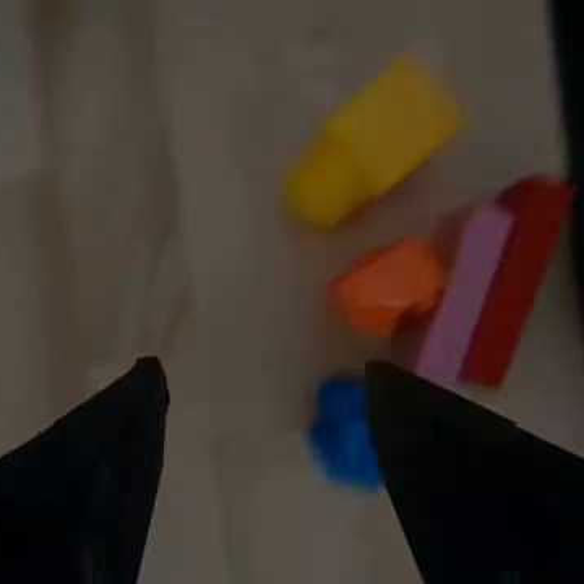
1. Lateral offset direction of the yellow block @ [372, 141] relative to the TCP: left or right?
right
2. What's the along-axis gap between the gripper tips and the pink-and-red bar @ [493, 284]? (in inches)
3 inches
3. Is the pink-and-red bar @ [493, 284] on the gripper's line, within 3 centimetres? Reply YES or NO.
NO
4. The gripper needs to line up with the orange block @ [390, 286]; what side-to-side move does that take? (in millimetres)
46 millimetres to the right
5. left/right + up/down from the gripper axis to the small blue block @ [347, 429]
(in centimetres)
3 centimetres to the right and 5 centimetres down
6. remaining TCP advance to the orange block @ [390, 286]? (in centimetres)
8 centimetres
